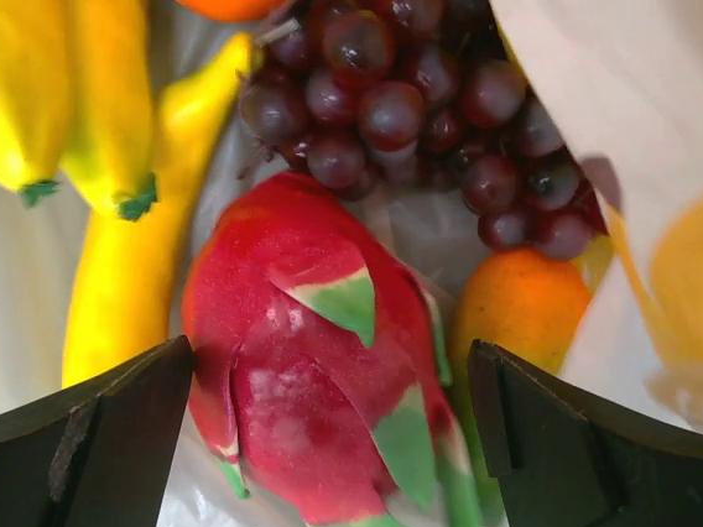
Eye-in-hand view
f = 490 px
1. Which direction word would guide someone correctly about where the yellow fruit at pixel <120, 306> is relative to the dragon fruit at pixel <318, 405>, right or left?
Left
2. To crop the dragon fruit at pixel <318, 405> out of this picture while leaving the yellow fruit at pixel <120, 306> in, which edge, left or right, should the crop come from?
Right
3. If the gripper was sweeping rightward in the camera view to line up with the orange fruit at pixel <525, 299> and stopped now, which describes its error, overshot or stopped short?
Stopped short
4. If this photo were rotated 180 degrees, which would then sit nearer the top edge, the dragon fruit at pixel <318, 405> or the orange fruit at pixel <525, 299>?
The dragon fruit
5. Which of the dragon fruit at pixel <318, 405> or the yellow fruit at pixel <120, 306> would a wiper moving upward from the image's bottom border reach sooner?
The dragon fruit
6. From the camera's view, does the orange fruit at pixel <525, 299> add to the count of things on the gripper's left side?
No
